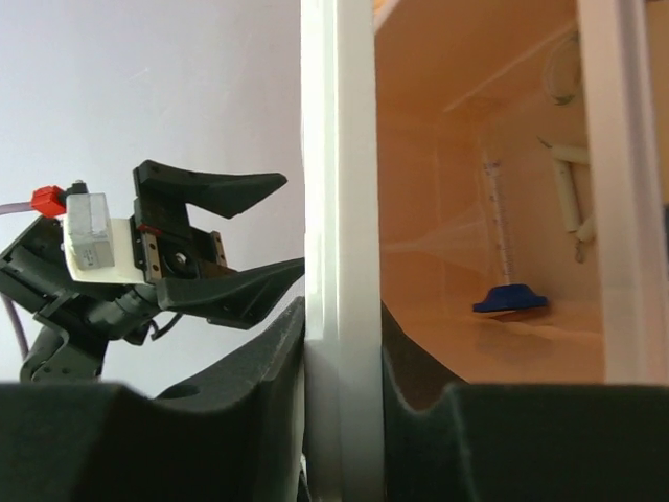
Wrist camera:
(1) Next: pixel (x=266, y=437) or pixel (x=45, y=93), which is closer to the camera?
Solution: pixel (x=266, y=437)
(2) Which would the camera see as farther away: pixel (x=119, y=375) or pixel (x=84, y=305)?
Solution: pixel (x=119, y=375)
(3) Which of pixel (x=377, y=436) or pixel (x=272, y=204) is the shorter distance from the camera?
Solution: pixel (x=377, y=436)
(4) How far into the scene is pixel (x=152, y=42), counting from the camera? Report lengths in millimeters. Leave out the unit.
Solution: 658
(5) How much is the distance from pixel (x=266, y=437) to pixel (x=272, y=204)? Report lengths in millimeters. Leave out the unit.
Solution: 717
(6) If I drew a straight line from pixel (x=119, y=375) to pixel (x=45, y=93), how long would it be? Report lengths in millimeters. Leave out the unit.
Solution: 468
